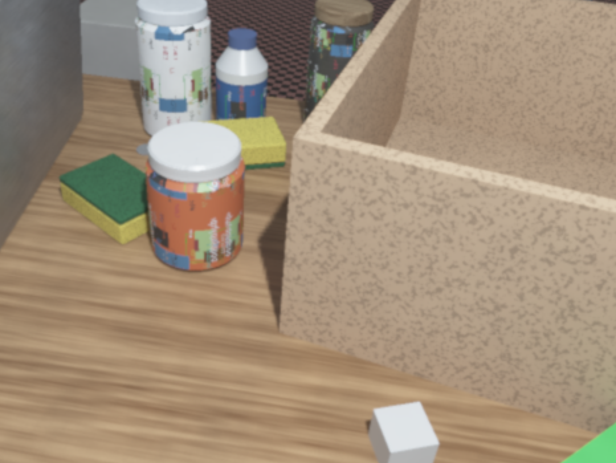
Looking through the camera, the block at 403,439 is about 39 cm away.
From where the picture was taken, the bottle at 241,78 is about 66 cm away.
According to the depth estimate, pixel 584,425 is 44 cm from the camera.
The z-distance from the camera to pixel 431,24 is 70 cm.
